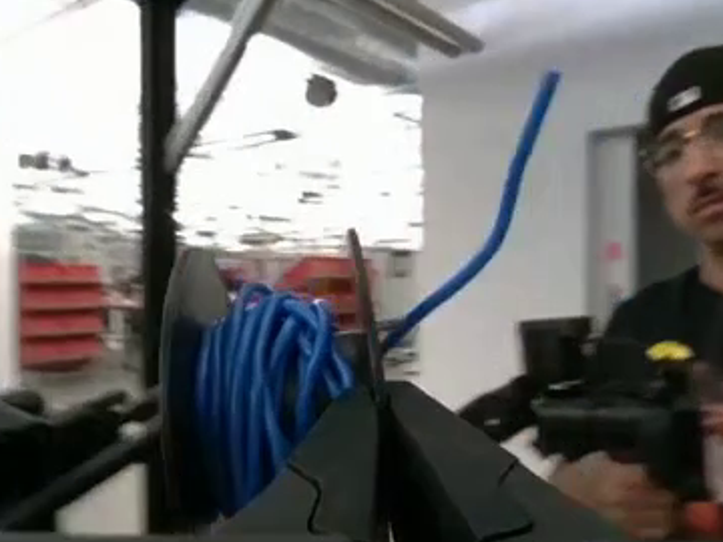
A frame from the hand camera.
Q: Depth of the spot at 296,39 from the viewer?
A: Around 3.496 m.
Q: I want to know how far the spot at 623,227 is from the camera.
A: Around 3.289 m.
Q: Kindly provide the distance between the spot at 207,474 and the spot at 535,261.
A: Around 3.513 m.
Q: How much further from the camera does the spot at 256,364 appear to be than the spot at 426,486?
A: Around 0.036 m.
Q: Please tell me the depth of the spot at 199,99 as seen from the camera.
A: Around 0.638 m.
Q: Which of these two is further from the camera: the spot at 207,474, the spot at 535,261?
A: The spot at 535,261.
